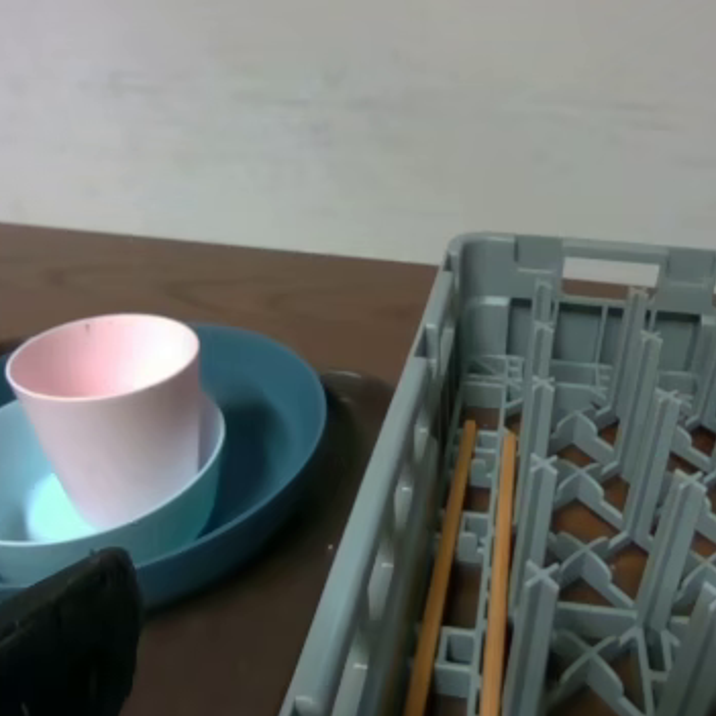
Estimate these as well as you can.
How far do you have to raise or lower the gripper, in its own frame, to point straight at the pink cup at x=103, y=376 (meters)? It's 0.064 m down in the gripper's frame.
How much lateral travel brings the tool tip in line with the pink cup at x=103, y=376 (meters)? 0.168 m left.
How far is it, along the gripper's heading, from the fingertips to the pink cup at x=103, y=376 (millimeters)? 210 mm in the pointing direction.
